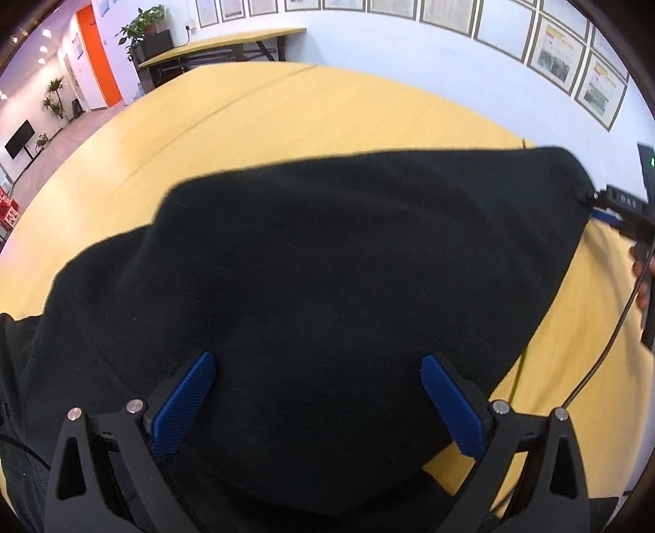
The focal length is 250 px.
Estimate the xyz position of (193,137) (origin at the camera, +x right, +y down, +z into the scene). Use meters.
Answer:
(-0.155, -0.177, 0.246)

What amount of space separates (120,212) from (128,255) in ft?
0.309

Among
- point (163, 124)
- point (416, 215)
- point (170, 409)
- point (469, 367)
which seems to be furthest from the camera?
point (163, 124)

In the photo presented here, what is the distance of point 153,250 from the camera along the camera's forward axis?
141 millimetres

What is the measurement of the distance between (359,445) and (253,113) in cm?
35.5

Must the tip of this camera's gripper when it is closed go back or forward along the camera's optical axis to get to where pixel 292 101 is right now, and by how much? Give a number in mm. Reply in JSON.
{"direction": "forward", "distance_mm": 152}

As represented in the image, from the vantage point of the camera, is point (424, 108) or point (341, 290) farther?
point (424, 108)

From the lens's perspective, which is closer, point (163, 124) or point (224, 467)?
point (224, 467)

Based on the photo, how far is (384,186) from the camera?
164 mm

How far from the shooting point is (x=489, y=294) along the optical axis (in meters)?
0.129

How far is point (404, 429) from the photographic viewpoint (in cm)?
9.8

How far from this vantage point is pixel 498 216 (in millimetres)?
161

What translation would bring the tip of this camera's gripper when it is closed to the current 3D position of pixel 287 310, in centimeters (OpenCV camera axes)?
(-1.5, -1.9, -0.4)

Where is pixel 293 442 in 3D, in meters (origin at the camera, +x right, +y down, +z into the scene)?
(-0.011, 0.073, 0.095)

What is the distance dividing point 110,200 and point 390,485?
34.8 centimetres

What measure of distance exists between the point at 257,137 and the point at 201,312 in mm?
209

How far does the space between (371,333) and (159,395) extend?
0.326 feet

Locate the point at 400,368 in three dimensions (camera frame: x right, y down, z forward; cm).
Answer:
(4.0, 4.3, 11.2)

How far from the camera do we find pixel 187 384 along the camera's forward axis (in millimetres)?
83

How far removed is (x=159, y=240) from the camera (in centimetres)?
14.3

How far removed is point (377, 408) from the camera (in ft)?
0.338

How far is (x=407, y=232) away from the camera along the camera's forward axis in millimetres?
148

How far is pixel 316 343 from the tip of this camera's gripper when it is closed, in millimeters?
12

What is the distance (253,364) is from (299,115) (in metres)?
0.286

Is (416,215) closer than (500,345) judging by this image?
No

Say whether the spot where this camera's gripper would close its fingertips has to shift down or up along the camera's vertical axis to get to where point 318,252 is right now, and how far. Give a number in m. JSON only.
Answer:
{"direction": "up", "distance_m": 0.050}

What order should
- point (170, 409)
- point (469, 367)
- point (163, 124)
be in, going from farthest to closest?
point (163, 124) → point (469, 367) → point (170, 409)
